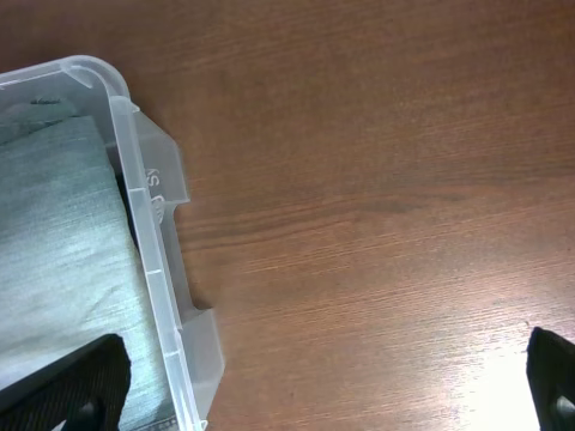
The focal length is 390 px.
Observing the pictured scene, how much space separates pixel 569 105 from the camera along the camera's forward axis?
34.6cm

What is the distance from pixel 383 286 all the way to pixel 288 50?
24.2 cm

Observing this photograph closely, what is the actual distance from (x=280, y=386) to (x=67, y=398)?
321 mm

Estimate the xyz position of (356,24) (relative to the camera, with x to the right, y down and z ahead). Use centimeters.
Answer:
(6.6, -18.3, 36.5)

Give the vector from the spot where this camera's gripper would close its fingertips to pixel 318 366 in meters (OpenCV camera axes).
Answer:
(0.023, 0.109, 0.271)

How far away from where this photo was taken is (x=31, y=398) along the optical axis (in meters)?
0.068

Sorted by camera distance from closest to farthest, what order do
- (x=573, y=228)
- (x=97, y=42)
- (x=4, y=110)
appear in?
1. (x=4, y=110)
2. (x=573, y=228)
3. (x=97, y=42)

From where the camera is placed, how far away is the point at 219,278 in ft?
1.230

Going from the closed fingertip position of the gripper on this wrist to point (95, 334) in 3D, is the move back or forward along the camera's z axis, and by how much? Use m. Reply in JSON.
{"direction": "forward", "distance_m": 0.177}

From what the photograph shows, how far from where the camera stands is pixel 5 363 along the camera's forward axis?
27.1cm

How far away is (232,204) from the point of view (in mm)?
374

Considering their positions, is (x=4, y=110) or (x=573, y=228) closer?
(x=4, y=110)

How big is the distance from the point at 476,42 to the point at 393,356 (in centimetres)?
30.7

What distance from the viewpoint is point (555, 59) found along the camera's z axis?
348 mm

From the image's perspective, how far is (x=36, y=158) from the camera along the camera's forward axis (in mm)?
258

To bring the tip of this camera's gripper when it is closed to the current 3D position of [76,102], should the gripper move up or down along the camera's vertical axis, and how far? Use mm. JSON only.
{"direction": "up", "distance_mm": 111}

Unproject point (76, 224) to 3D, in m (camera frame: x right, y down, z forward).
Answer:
(-0.139, 0.006, 0.265)

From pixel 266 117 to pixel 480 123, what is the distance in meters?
0.203

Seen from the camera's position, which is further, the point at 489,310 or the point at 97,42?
the point at 97,42

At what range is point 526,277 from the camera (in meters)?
0.348

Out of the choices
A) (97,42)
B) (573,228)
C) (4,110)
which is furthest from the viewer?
(97,42)

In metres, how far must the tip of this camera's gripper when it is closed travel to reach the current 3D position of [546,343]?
0.054

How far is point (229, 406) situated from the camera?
1.224 feet

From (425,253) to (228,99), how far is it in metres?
0.237

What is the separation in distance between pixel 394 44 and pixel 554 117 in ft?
0.542

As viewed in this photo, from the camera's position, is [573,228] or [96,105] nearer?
[96,105]

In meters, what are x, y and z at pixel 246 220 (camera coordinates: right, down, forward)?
(-0.038, 0.005, 0.373)
